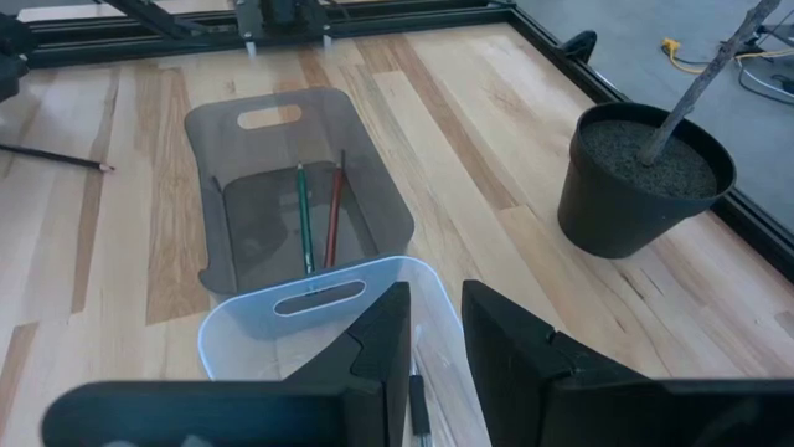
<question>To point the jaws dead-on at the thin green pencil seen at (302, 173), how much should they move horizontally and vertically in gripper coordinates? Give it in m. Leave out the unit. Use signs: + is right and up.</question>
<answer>[-0.108, -0.038]</answer>
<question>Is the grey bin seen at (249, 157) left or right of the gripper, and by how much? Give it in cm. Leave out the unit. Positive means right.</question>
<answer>-15.4</answer>
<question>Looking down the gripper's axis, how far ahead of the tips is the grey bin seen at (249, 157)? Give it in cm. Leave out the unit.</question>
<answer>29.2</answer>
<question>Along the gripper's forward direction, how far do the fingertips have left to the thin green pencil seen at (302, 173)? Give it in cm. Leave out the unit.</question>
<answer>30.4</answer>
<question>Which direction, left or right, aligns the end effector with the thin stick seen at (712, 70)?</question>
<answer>right</answer>
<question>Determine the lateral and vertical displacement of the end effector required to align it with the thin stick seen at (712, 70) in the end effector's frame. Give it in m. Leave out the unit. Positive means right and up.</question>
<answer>[0.202, 0.059]</answer>
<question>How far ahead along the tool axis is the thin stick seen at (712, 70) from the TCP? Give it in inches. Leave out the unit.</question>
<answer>7.7</answer>
